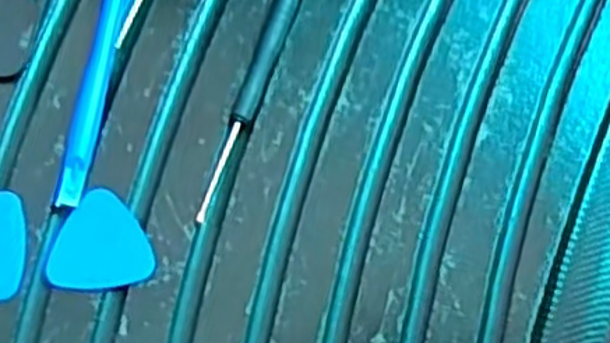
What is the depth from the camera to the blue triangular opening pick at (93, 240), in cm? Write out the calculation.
Opposite edges: (45, 265), (156, 265)
Actual size across the line of sight ≈ 3.2 cm
Size in pixels = 156 - 45 = 111 px
Focal length ≈ 870 px
Depth = focal length · actual size / size in pixels = 870 · 3.2 / 111 = 25.1 cm
